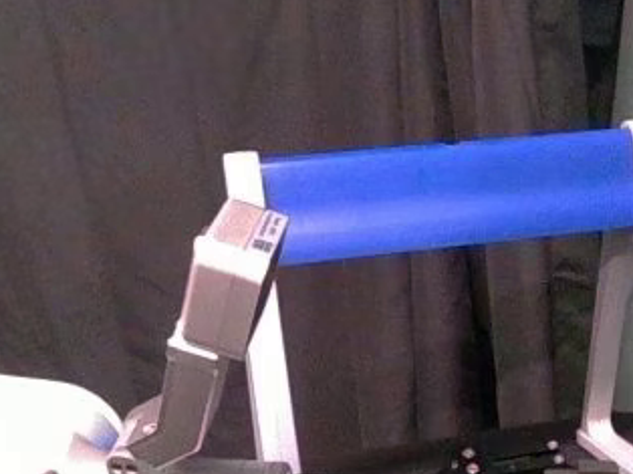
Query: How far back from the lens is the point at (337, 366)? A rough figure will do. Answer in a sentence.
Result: It's about 43 inches away.
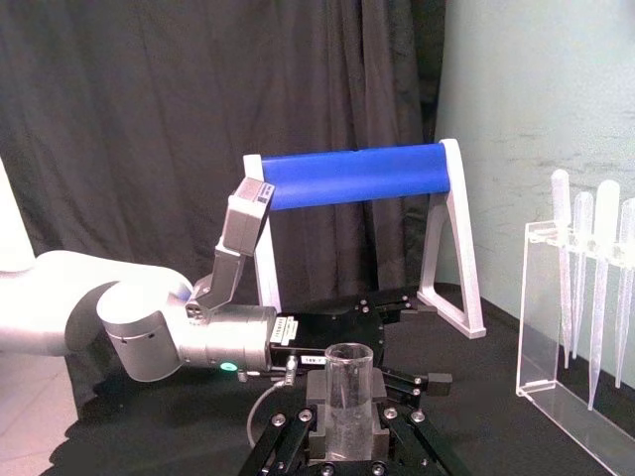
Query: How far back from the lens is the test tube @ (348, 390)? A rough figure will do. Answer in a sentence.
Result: It's about 6 inches away.
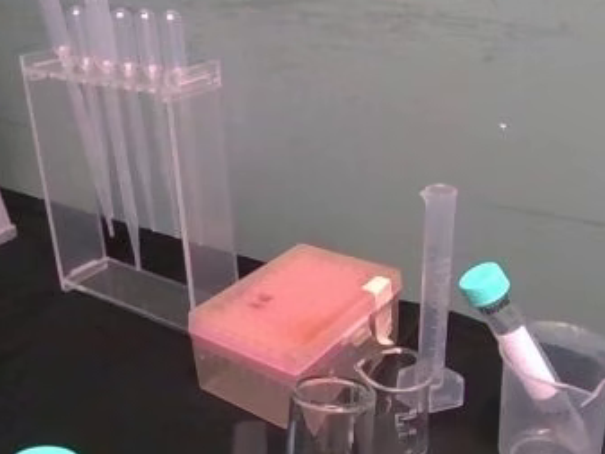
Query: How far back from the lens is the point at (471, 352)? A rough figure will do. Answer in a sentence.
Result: It's about 18 inches away.
